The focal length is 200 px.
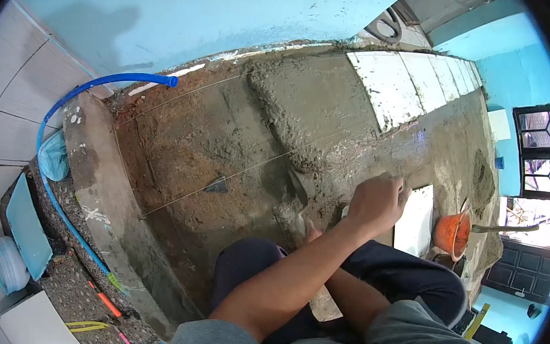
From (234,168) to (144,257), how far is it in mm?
364

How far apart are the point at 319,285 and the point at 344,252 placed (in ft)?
0.20

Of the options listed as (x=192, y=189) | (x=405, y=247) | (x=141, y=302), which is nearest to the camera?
(x=141, y=302)

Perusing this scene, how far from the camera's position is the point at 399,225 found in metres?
0.76

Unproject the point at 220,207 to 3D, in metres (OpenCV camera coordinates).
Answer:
(-0.162, 0.107, 0.585)

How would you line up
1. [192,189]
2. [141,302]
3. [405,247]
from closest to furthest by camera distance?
[141,302]
[192,189]
[405,247]

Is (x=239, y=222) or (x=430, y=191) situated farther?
(x=430, y=191)

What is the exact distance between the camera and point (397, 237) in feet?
2.49

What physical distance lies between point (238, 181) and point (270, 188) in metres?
0.10

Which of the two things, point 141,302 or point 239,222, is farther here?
point 239,222

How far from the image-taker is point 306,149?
2.015ft

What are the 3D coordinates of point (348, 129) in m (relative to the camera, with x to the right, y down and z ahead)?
(0.251, -0.146, 0.655)

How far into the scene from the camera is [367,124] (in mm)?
680

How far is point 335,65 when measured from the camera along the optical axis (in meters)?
0.65

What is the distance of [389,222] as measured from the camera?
0.913ft

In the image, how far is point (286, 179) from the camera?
2.111ft

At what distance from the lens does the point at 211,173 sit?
1.902 ft

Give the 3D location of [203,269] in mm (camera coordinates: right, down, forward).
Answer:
(-221, 304, 555)

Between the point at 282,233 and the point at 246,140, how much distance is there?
0.32 metres

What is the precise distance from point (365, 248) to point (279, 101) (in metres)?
0.53

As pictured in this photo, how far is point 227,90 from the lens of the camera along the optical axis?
0.60m

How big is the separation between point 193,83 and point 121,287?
0.61 meters
